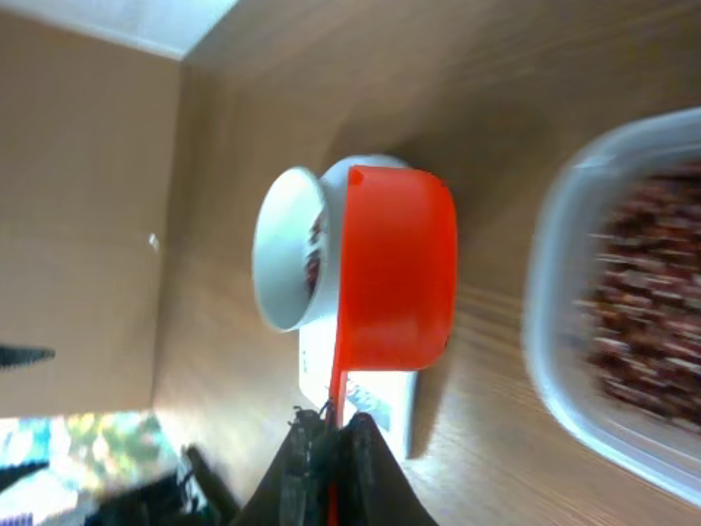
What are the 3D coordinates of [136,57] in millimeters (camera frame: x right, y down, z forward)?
(-465, -446, 1015)

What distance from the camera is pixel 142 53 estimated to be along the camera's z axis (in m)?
1.020

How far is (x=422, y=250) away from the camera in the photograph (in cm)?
10.4

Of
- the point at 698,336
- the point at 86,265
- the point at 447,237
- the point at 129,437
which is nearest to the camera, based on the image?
the point at 447,237

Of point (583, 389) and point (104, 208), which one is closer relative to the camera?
point (583, 389)

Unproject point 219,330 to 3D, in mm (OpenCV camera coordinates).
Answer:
(-199, 103, 718)

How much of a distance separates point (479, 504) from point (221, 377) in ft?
1.618

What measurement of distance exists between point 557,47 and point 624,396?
19.8cm

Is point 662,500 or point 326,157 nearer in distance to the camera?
point 662,500

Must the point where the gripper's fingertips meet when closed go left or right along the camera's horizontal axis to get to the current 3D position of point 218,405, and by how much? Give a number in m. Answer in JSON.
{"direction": "left", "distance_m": 0.195}

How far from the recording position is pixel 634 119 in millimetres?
232

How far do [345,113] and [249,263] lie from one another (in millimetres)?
268

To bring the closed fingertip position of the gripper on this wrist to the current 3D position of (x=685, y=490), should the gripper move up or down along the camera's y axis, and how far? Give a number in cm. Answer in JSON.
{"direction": "down", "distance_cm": 3.4}

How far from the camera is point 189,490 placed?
0.692 metres

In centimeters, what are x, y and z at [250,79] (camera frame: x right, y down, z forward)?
(-14.7, -26.8, 69.0)

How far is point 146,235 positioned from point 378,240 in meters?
1.065

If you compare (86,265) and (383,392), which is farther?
(86,265)

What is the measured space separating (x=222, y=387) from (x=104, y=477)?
2421 mm

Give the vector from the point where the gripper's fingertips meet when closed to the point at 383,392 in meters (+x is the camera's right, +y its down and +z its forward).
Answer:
(0.025, 0.060, 0.253)

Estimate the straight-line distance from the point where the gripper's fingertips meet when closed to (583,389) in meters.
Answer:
0.122

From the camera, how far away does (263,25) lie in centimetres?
66.0

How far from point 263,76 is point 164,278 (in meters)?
0.583

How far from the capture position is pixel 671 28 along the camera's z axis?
22.1 cm

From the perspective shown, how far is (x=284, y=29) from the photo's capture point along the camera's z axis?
0.600 metres

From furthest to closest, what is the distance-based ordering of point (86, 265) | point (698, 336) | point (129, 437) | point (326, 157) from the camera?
point (129, 437) → point (86, 265) → point (326, 157) → point (698, 336)

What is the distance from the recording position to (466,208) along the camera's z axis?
32.0cm

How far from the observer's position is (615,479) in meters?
0.228
